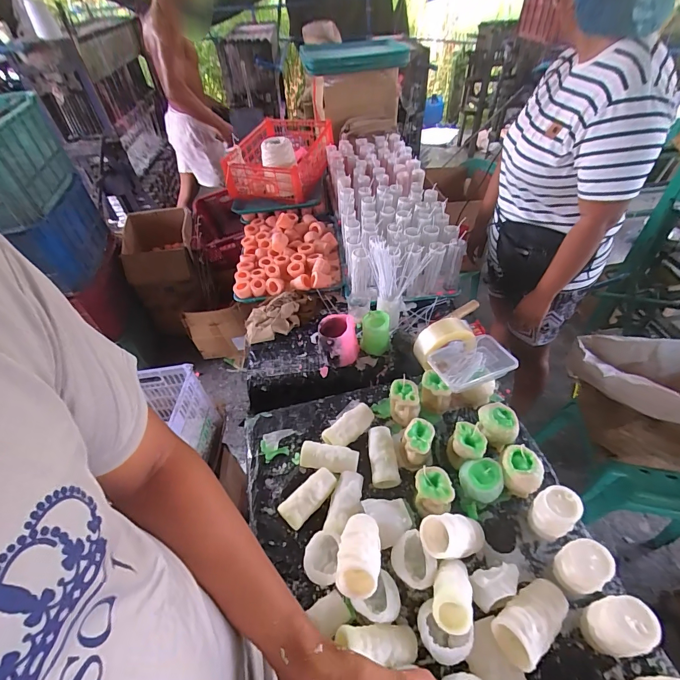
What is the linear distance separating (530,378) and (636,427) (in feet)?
1.123

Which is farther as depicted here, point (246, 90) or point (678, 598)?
point (246, 90)

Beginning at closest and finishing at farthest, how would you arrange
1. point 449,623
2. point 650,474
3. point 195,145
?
point 449,623 < point 650,474 < point 195,145

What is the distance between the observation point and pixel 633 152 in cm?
77.6

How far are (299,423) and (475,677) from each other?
1.648 ft

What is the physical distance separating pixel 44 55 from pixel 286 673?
2495 mm

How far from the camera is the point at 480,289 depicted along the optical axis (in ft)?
7.054

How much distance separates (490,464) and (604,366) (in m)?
0.575

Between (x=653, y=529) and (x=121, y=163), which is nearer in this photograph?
(x=653, y=529)

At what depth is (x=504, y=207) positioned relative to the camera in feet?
3.444

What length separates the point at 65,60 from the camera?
5.671ft

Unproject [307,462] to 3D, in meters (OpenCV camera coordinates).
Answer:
(-0.063, 0.240, 0.727)

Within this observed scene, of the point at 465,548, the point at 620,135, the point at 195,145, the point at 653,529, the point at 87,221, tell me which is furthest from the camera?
the point at 195,145

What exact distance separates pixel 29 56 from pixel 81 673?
2.491 meters

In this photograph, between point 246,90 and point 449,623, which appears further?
point 246,90

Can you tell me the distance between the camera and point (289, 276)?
3.644 ft

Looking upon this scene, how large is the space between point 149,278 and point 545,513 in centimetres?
171.6

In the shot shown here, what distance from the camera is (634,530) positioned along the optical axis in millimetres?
1240

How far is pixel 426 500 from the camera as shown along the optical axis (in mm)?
662

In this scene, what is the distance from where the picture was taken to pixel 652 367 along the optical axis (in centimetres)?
101.8

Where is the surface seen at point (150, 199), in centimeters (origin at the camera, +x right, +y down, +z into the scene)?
(-114.3, -84.7, 223.1)

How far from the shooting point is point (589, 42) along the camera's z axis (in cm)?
85.0

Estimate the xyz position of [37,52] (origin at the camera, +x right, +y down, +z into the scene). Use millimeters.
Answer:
(-1406, -1337, 1720)
